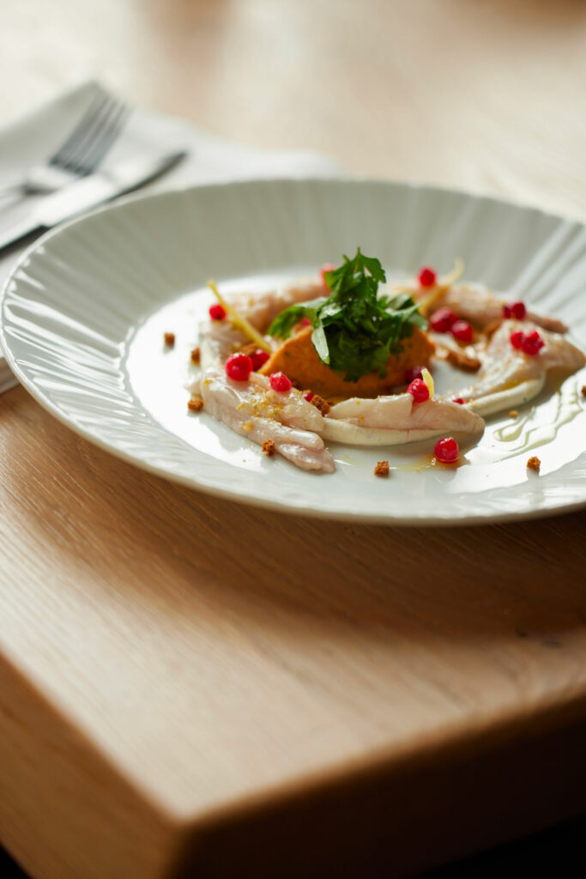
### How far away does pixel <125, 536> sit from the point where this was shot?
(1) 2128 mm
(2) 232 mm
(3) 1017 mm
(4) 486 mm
(4) 486 mm

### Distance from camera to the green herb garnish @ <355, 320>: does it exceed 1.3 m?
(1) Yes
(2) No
(2) No

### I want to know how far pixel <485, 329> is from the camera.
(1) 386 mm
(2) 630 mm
(2) 630 mm

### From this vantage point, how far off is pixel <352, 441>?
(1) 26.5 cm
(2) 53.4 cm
(2) 53.4 cm

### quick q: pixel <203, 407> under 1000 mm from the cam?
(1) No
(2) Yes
(2) Yes

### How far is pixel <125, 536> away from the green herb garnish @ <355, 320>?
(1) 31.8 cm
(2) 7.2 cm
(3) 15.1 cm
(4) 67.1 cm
(3) 15.1 cm

